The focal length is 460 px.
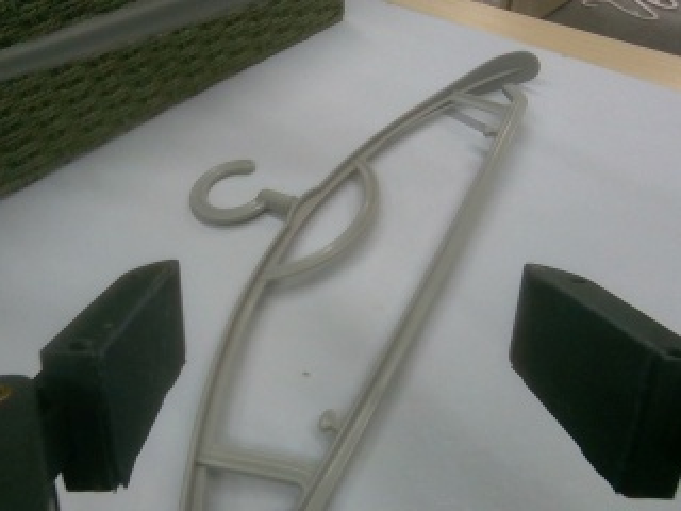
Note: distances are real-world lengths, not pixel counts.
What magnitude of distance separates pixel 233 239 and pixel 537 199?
19.7cm

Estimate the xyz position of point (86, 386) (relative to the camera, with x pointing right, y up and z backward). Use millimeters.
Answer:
(-37, -19, -64)

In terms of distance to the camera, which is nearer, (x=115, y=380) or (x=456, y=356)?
(x=115, y=380)

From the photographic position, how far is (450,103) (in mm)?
370

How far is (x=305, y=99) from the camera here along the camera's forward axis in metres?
0.396

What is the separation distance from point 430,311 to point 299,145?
171 mm

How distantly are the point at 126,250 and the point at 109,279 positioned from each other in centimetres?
2.5

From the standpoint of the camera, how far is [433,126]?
36.1 centimetres

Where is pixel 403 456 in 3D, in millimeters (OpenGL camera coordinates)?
(28, -89, -208)

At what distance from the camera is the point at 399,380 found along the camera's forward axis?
23.1 cm

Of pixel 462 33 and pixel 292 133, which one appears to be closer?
pixel 292 133

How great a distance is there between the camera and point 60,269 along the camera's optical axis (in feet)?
0.936

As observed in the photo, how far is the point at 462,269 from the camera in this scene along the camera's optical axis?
27.3 centimetres

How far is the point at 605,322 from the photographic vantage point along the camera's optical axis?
7.8cm

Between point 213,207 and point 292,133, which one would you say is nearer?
point 213,207

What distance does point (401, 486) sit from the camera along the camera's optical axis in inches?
7.87

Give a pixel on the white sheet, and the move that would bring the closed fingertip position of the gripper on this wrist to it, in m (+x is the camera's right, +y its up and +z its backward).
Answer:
(601,192), offset (0.166, 0.047, -0.195)

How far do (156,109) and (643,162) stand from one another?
1.214ft
